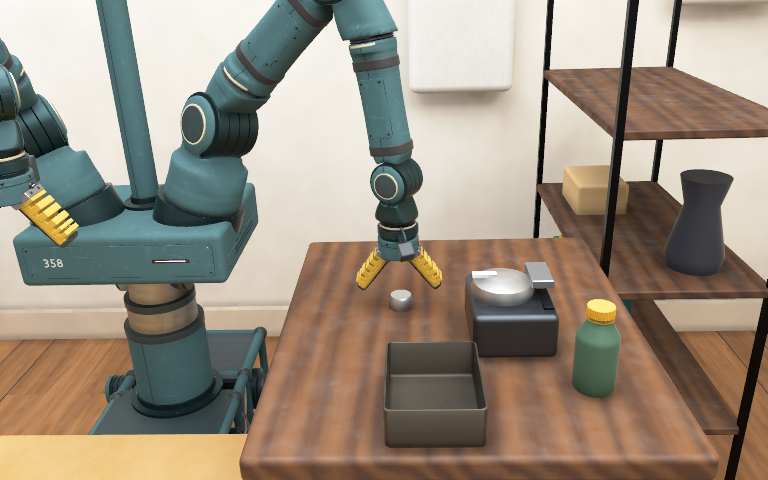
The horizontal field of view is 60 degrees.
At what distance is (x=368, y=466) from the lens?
2.750 ft

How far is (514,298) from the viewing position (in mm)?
1024

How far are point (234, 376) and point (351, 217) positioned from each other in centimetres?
103.7

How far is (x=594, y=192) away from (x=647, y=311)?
46.3 centimetres

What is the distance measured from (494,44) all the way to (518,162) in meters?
0.450

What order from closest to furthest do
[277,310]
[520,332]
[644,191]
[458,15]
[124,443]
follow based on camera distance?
1. [520,332]
2. [124,443]
3. [644,191]
4. [458,15]
5. [277,310]

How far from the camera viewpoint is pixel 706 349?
8.118 ft

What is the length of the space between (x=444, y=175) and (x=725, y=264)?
1.128 metres

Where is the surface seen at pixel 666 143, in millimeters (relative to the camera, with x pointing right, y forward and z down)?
(984, 2338, -336)

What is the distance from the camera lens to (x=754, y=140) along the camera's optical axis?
232.5 centimetres

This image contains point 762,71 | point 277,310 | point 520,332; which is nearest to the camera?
point 520,332

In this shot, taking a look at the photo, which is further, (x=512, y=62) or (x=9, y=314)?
(x=9, y=314)

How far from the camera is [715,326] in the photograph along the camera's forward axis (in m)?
2.583

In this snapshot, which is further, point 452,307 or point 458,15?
point 458,15

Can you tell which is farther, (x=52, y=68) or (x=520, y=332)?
(x=52, y=68)

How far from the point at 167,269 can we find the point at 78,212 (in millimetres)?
198

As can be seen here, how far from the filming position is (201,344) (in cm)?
142.2

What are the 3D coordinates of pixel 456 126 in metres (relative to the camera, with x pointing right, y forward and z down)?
(0.252, 2.335, -0.395)

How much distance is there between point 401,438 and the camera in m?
0.845

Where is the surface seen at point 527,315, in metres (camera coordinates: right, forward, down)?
(0.215, 1.005, 0.113)

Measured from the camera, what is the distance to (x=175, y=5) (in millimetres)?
2203

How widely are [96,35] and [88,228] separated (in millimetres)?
1293

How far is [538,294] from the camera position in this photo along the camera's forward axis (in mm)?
1051
